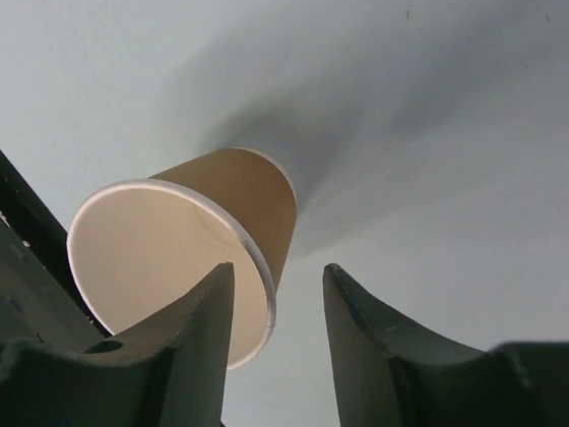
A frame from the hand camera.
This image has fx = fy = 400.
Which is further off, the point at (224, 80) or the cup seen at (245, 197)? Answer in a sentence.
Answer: I'd go with the point at (224, 80).
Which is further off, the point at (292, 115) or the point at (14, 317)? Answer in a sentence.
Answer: I'd go with the point at (14, 317).
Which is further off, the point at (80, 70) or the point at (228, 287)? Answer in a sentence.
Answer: I'd go with the point at (80, 70).
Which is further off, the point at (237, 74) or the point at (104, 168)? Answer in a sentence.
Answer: I'd go with the point at (104, 168).
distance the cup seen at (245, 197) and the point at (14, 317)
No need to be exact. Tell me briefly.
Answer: Close to 30 cm.
